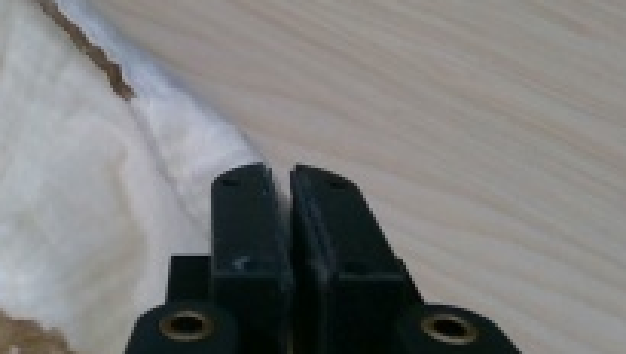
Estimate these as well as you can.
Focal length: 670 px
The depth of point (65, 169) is 0.187 metres.
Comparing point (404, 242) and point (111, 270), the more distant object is point (404, 242).
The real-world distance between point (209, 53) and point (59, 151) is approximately 0.111 metres.
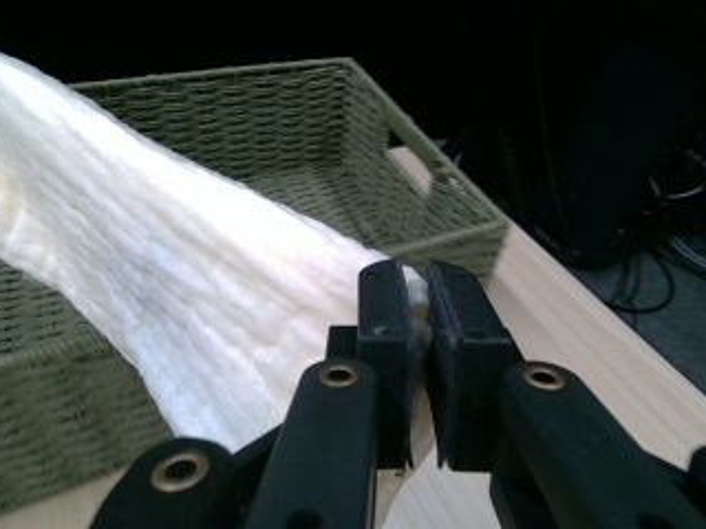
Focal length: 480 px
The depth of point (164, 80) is 0.401 metres.
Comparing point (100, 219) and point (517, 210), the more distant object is point (517, 210).
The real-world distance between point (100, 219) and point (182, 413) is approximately 0.059 metres.
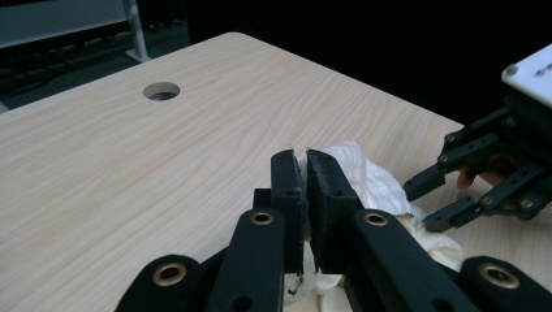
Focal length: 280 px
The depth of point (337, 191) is 0.080 metres.
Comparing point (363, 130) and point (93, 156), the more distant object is point (363, 130).
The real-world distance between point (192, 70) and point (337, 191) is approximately 0.423 metres.
